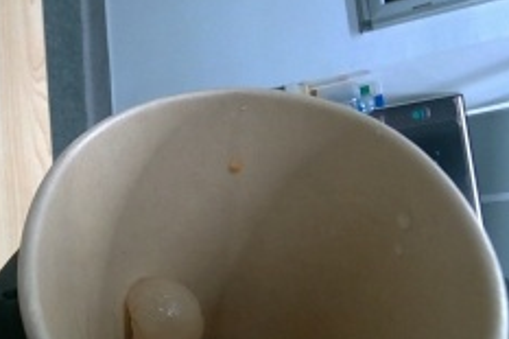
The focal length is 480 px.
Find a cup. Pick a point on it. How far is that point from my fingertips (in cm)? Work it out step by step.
Where the fingertips would meet: at (226, 244), depth: about 11.2 cm
Cup: at (339, 226), depth: about 10.3 cm
Forward = object depth - fingertip depth = 10.3 - 11.2 = -0.9 cm
Right of the fingertips: about 2.4 cm
Down from the fingertips: about -0.4 cm
Straight-line distance = sqrt(forward^2 + right^2 + down^2) = sqrt((-0.9)^2 + 2.4^2 + (-0.4)^2) = 2.6 cm
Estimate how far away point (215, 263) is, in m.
0.13
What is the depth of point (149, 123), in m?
0.09
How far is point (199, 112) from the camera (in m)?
0.10
